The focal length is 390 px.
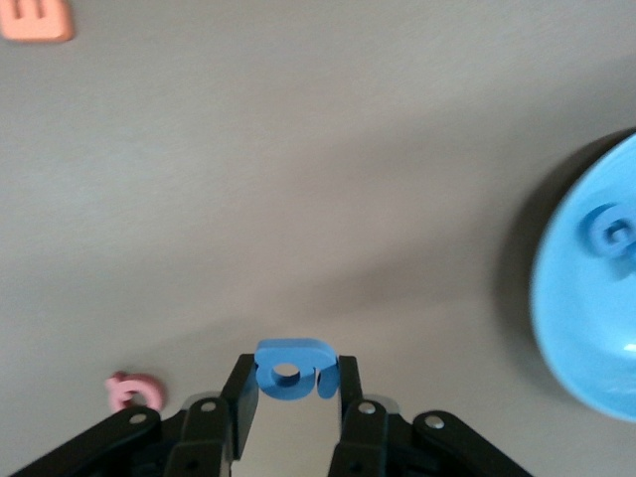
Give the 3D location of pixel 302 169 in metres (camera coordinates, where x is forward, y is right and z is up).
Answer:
(0.228, -0.011, 0.043)

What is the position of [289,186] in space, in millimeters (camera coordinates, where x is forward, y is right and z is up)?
(230, -19, 34)

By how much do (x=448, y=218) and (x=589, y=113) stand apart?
0.10 m

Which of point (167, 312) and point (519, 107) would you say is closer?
point (519, 107)

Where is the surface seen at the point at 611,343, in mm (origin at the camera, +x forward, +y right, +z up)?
(258, 196, -68)

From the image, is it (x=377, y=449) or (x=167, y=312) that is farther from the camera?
(x=167, y=312)

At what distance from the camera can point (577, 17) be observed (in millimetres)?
214

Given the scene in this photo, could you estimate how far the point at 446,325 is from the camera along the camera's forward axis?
0.26 meters

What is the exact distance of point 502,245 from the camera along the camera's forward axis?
24.4 cm

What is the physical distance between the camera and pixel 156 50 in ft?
0.69

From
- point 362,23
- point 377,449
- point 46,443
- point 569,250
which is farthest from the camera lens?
point 46,443

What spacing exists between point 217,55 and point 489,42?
153 millimetres

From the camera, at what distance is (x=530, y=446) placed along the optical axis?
0.28m

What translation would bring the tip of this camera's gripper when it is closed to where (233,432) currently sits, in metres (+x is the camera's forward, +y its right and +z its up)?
(-0.042, -0.018, 0.001)

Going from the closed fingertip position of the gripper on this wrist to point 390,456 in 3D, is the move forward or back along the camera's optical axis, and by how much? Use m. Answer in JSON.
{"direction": "back", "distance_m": 0.058}

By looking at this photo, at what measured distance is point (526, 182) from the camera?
23.5 centimetres

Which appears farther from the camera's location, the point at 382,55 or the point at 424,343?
the point at 424,343

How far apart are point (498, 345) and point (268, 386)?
0.584 feet

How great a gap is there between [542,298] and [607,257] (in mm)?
58

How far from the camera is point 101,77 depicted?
8.37 inches

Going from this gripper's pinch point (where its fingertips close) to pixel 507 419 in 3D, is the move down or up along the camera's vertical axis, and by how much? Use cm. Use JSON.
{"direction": "down", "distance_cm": 6.5}

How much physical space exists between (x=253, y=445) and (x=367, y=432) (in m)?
0.20

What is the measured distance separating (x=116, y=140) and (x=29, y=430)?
21.0 centimetres

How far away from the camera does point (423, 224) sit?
0.24 metres

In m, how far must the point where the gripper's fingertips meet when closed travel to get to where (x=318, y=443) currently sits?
0.14

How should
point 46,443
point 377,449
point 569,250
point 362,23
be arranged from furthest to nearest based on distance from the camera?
point 46,443 → point 569,250 → point 362,23 → point 377,449

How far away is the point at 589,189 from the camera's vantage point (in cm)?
22.0
